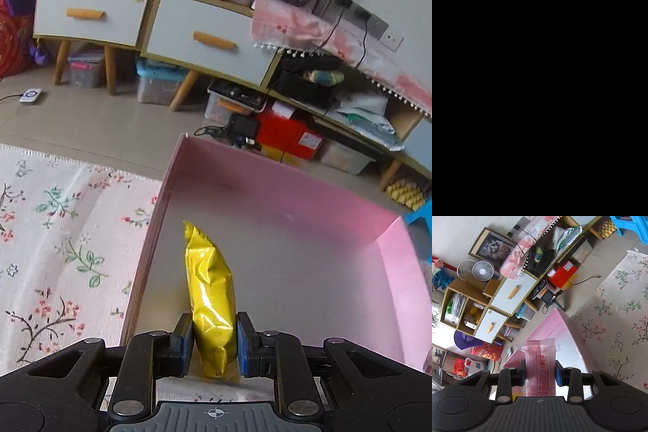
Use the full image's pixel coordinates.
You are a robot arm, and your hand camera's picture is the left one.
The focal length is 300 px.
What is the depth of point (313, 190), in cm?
27.4
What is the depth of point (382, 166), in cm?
109.8
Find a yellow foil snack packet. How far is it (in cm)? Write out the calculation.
Position in the image: (210, 300)
Edges: (190, 303), (234, 298)
Apparent size = √((234 - 190)² + (303 - 298)²) = 44 px
True size ≈ 2.0 cm
Depth = focal length · true size / apparent size = 300 · 2.0 / 44 = 13.6 cm
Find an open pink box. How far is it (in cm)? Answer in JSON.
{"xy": [404, 292], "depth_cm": 24.4}
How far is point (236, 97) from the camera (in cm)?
83.9
